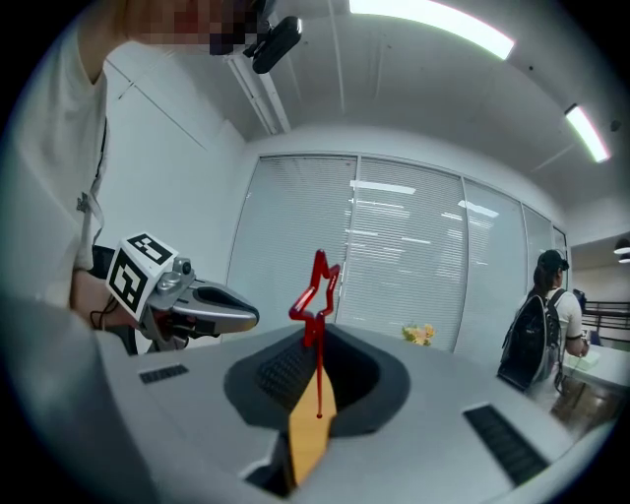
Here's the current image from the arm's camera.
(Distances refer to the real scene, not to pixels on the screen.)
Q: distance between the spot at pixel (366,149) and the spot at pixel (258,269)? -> I'd say 154 centimetres.
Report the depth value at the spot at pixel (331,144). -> Its depth is about 134 centimetres.
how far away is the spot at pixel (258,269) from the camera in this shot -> The depth is 125 centimetres.
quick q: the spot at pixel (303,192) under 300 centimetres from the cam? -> yep
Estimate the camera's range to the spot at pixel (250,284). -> Its depth is about 124 centimetres.
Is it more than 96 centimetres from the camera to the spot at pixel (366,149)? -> yep
